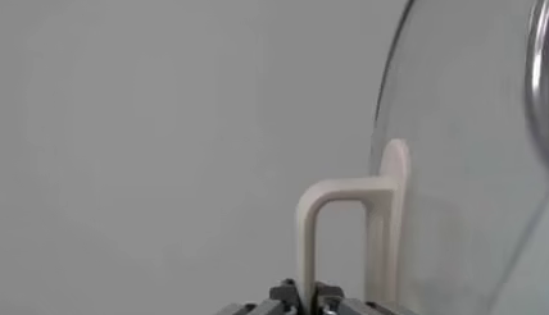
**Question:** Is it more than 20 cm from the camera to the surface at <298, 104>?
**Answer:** yes

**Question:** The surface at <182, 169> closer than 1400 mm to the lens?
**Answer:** yes

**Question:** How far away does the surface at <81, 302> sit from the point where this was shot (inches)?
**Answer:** about 25.3 in

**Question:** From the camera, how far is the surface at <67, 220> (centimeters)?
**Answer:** about 60.2 cm

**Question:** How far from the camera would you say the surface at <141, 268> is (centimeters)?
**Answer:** about 62.6 cm

